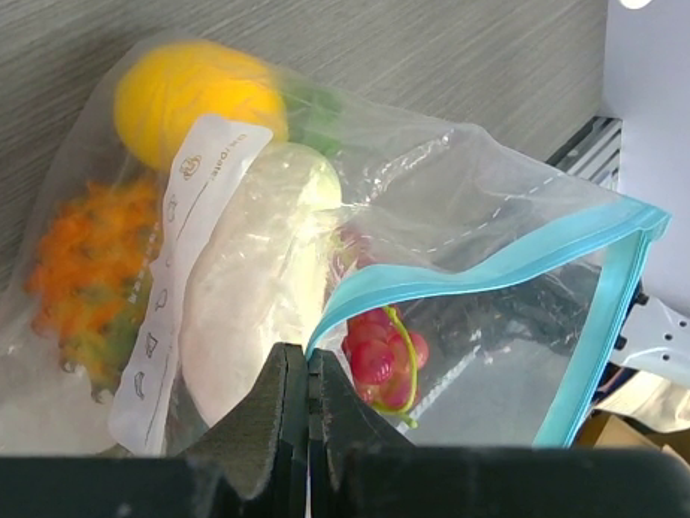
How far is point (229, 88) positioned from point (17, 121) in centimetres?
10.8

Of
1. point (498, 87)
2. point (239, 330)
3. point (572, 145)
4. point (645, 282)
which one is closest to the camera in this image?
point (239, 330)

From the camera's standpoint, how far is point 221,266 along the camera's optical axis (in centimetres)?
20.5

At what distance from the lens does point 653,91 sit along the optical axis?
0.743m

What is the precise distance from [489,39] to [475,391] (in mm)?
376

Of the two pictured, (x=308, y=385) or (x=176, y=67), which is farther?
(x=176, y=67)

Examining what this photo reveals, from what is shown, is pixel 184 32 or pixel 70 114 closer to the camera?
pixel 70 114

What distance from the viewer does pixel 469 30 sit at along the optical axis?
0.500 metres

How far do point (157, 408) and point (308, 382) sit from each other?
107 millimetres

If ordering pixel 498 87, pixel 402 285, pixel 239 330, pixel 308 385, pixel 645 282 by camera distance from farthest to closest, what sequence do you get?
pixel 645 282 → pixel 498 87 → pixel 239 330 → pixel 402 285 → pixel 308 385

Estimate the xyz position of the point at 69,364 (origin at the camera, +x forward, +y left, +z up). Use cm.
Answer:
(25.1, 12.2, -4.7)

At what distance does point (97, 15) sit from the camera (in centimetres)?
28.3

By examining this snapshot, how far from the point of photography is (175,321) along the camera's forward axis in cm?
20.2

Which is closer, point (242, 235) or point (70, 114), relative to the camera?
point (242, 235)

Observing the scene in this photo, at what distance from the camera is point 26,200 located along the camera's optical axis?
28.3cm

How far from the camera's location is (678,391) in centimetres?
101.2

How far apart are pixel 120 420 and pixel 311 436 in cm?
15.1

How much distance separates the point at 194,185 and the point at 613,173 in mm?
744

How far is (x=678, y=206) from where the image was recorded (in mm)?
807

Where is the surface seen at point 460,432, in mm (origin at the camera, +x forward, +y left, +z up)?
(242, -48, -72)

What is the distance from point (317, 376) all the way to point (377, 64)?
35.7cm

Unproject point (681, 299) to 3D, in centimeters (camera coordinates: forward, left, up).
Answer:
(88.7, -50.0, -6.1)

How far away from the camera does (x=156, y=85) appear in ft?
0.841
